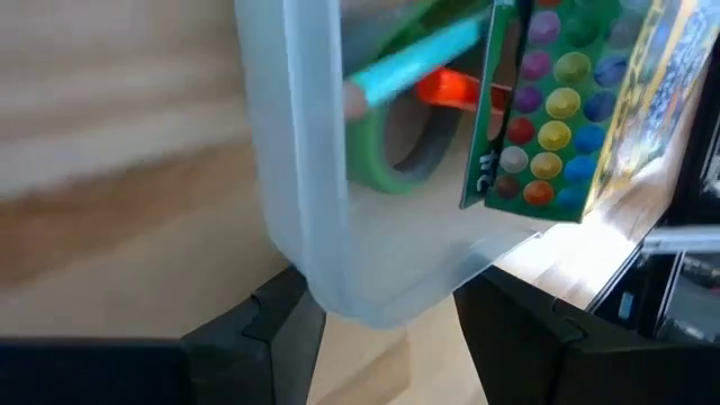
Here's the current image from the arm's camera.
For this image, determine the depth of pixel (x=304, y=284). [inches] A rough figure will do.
About 3 inches.
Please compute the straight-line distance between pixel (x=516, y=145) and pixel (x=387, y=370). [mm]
They're about 103 millimeters apart.
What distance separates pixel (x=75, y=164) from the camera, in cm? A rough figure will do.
It's roughly 7 centimeters from the lens.
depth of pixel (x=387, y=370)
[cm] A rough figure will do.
That's 15 centimeters.
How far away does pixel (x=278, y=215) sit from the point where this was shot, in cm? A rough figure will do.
Its depth is about 9 centimeters.
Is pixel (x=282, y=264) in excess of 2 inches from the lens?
Yes
